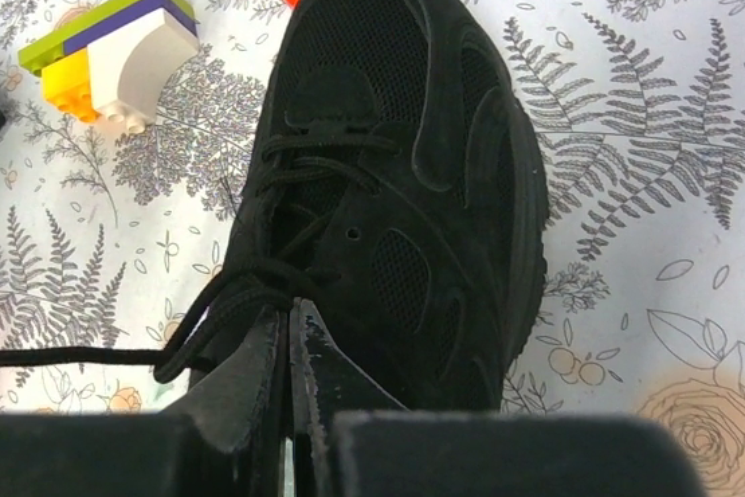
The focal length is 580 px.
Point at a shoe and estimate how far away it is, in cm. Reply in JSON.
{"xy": [392, 211], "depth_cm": 17.0}
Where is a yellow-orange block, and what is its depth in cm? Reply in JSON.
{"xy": [67, 73], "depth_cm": 30.0}
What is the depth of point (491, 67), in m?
0.203
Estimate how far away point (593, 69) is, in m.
0.226
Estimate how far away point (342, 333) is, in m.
0.154
